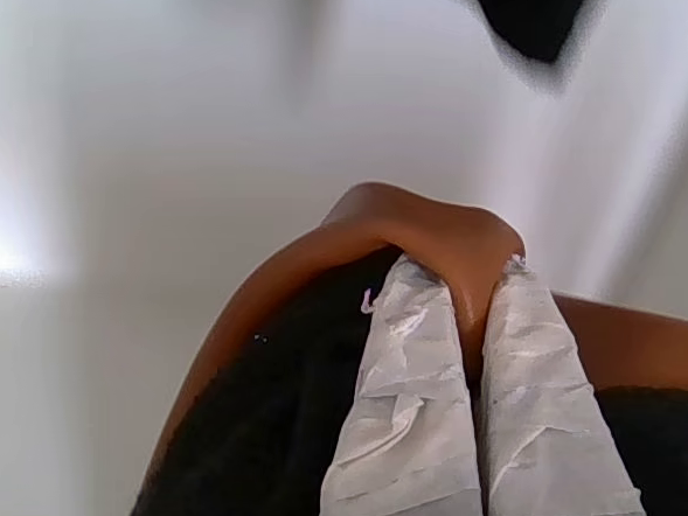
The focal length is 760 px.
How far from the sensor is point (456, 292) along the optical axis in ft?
0.384

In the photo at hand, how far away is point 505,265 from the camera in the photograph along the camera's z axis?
0.124 m

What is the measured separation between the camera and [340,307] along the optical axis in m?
0.132

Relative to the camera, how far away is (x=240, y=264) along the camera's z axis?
82.3 cm

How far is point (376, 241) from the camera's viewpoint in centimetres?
13.0

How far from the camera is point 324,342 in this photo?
0.126m

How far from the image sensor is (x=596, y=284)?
3.069ft

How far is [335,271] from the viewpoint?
13.5cm

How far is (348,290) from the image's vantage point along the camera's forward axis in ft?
0.438
